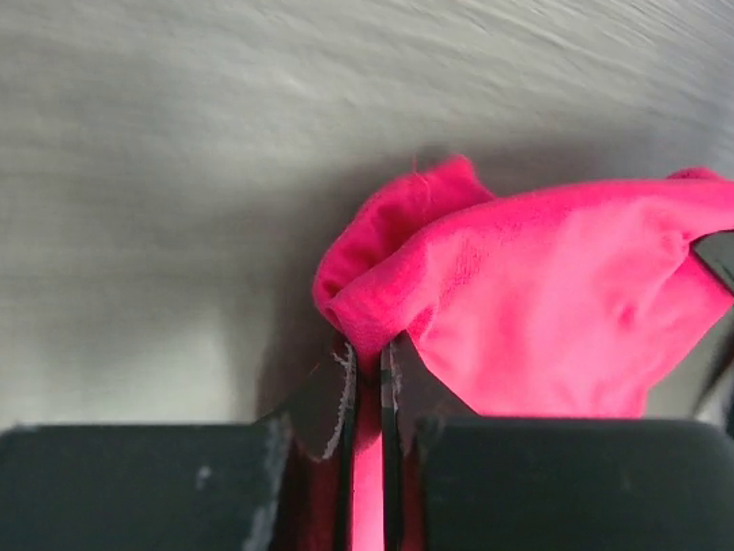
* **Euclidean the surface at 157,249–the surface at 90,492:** 114 mm.
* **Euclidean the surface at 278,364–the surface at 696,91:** 254 mm.
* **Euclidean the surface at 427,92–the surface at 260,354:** 98 mm.
